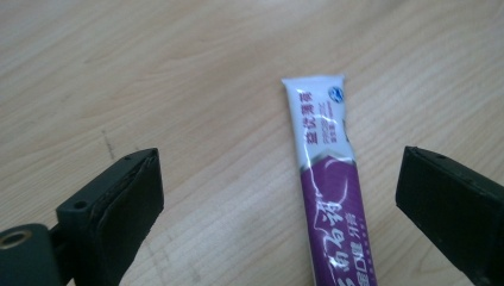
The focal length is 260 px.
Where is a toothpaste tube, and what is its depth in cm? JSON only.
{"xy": [341, 260], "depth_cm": 13.7}
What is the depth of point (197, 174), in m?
0.191
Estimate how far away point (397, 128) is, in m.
0.178
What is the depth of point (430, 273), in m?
0.147
